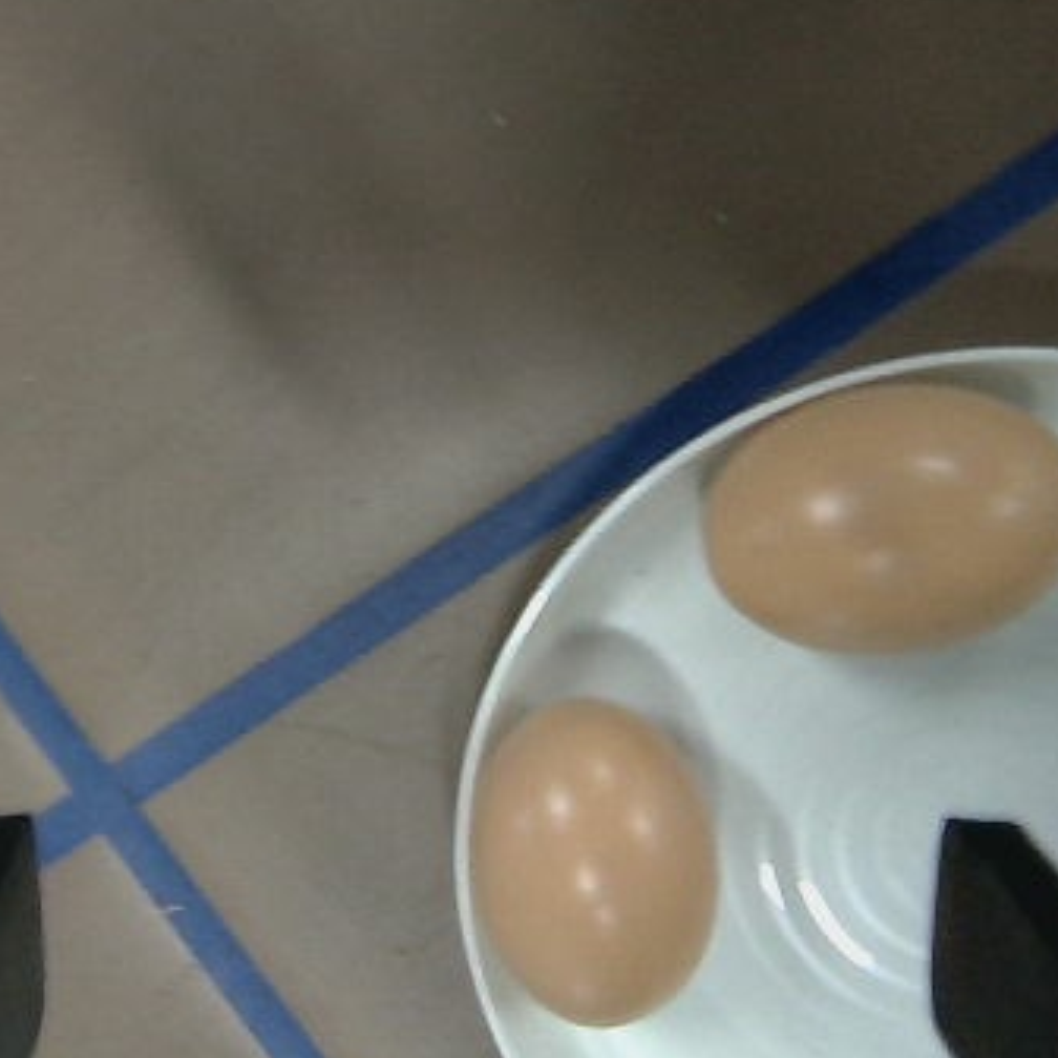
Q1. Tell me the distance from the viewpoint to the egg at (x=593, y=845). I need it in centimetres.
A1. 27.1cm

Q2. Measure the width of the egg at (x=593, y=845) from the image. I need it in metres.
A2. 0.047m

